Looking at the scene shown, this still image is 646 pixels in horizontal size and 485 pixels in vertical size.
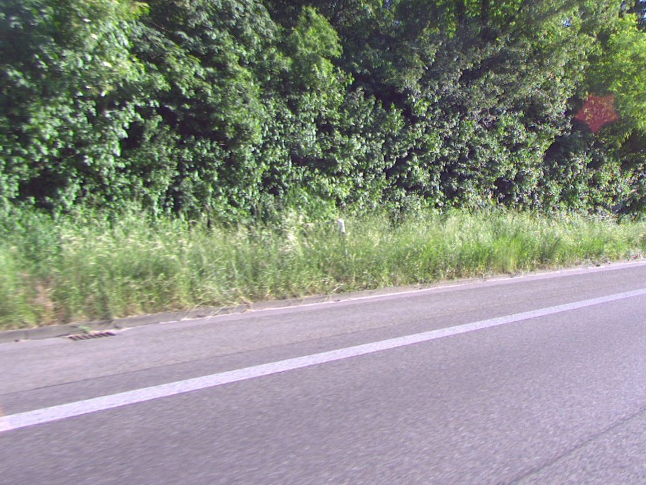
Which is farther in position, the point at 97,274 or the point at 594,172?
the point at 594,172

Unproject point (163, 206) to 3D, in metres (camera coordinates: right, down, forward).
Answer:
(-3.44, -0.76, 12.25)

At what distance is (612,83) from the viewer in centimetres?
2211

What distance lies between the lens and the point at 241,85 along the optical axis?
488 inches

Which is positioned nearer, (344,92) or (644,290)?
(644,290)

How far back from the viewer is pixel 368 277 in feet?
33.9

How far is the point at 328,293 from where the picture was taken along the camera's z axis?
9629 mm

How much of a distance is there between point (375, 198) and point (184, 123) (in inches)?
219

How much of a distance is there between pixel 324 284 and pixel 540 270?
6.61 metres

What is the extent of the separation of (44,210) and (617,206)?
75.1 ft

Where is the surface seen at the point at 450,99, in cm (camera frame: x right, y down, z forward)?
(403, -435, 1722)

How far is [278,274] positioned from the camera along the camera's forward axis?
9.37m

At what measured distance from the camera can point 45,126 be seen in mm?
10038

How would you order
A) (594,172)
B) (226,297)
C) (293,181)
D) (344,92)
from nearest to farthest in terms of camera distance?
(226,297), (293,181), (344,92), (594,172)

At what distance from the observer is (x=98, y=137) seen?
11.1 metres

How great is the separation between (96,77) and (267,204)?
4701mm

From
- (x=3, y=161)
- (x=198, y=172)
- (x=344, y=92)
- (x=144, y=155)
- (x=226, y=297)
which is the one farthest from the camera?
(x=344, y=92)

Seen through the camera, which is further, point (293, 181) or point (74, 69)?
point (293, 181)

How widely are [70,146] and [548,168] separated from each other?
16.4 m

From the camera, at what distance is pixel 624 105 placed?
72.7 ft

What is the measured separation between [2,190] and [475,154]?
42.8 ft

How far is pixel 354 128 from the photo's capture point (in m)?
15.1

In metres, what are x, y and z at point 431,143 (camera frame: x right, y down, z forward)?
(3.28, -2.84, 16.45)
